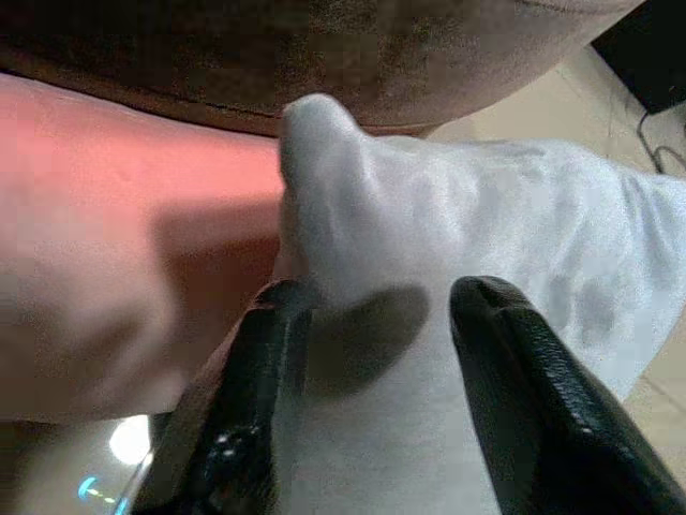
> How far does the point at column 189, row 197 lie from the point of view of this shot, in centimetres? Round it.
roughly 23 cm
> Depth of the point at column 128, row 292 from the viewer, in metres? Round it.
roughly 0.21 m
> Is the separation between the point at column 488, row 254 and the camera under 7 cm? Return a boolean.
false
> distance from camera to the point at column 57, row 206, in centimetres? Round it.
roughly 19 cm
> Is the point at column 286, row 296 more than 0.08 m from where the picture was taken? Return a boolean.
true
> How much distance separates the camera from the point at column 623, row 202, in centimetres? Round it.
roughly 19 cm
